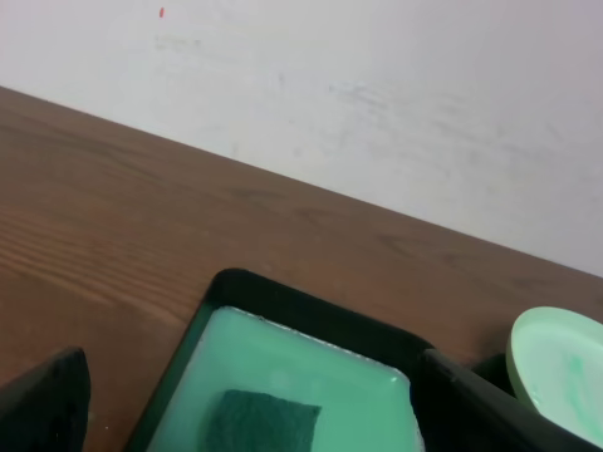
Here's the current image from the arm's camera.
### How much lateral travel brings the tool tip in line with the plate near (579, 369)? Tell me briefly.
Close to 29.9 cm to the right.

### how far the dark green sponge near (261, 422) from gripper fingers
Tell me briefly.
About 15.7 cm straight-line.

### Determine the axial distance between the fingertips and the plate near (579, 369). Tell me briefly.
20.3 cm.

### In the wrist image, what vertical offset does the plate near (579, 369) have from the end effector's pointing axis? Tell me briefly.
That's 20.7 cm down, gripper frame.

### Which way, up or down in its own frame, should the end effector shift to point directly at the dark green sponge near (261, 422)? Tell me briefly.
Move the gripper down.

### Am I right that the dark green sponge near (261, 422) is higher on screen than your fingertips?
No.

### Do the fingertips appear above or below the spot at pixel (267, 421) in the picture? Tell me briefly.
The fingertips appear above the spot at pixel (267, 421) in the picture.

